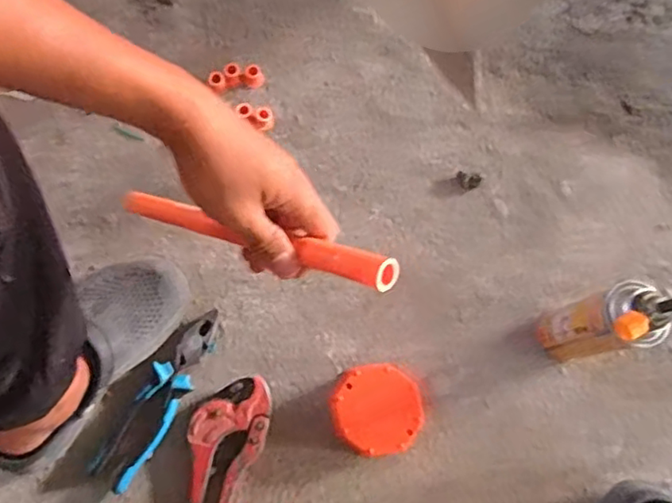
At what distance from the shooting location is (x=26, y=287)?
0.44 metres

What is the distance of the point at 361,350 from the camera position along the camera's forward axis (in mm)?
757

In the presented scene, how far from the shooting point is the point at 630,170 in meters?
0.85

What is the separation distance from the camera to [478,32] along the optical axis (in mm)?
882

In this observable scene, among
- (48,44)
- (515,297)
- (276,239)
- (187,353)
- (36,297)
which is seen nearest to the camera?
(48,44)

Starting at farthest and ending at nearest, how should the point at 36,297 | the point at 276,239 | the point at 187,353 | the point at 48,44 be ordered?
the point at 187,353 → the point at 36,297 → the point at 276,239 → the point at 48,44

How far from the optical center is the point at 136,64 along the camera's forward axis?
1.075 feet

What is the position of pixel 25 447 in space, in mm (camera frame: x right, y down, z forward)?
(-339, 214, 639)

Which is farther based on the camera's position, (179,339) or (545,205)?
(545,205)

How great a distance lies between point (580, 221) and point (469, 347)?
233 mm

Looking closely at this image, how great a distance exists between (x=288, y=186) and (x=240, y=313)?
0.40 m

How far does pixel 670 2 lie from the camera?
0.93 metres

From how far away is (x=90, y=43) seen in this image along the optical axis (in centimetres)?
31.3

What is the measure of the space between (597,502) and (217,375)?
18.42 inches

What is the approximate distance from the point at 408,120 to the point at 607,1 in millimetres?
364

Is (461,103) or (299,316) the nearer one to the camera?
(299,316)

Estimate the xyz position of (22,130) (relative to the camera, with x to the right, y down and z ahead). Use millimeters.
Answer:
(-420, -162, 776)

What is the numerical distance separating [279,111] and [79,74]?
539mm

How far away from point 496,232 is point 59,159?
0.60 metres

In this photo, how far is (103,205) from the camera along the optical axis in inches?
30.17

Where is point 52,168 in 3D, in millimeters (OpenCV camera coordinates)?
(-392, -114, 803)

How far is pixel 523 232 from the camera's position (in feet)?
2.67

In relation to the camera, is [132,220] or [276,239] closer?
[276,239]
